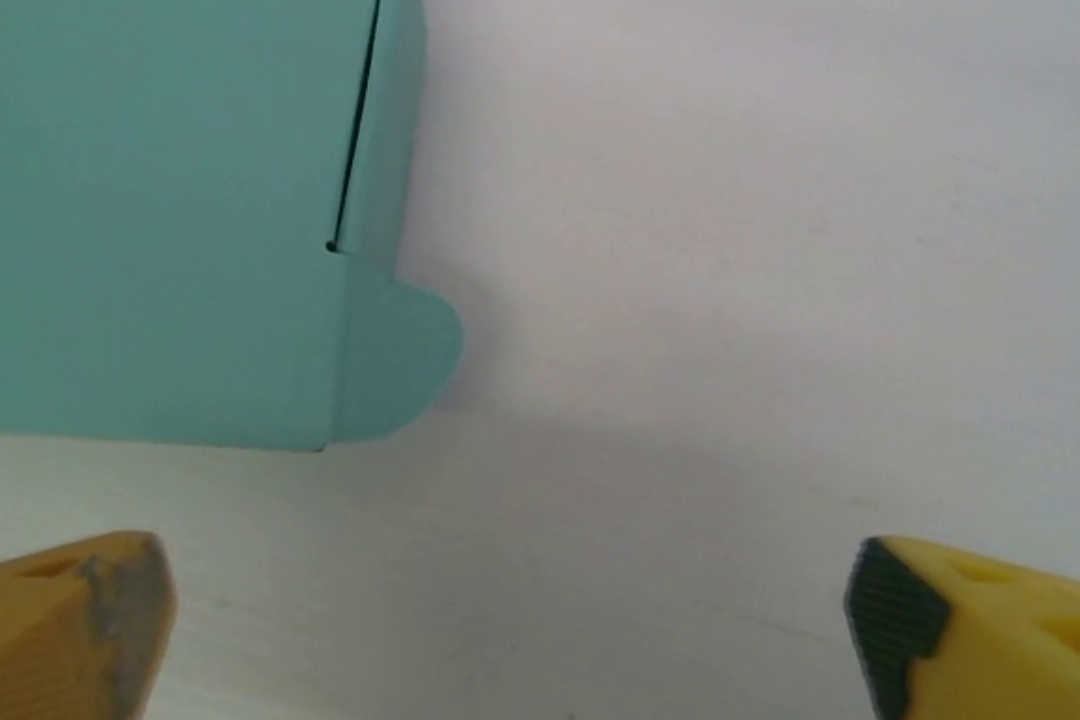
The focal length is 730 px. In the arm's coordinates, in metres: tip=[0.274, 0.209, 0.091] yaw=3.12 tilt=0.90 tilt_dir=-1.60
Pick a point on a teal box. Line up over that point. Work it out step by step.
Teal box: at (163, 94)
Spot straight below the gripper: (506, 608)
Error right in the picture ≈ -0.075 m
Error up in the picture ≈ 0.102 m
Picture right, in the arm's axes = (cos(yaw), sin(yaw)) = (cos(3.12), sin(3.12)) = (-1.000, 0.022)
Picture up, in the arm's axes = (-sin(yaw), cos(yaw)) = (-0.022, -1.000)
Move = error right × picture right + error up × picture up = -0.075 × (-1.000, 0.022) + 0.102 × (-0.022, -1.000) = (0.073, -0.104) m
Goal = tip + move = (0.274, 0.209) + (0.073, -0.104) = (0.347, 0.105) m
Distance to move = √(0.073² + (-0.104)²) = 0.127 m
Lined up before the move (within 0.02 m)? 0.127 ≥ 0.02, so no
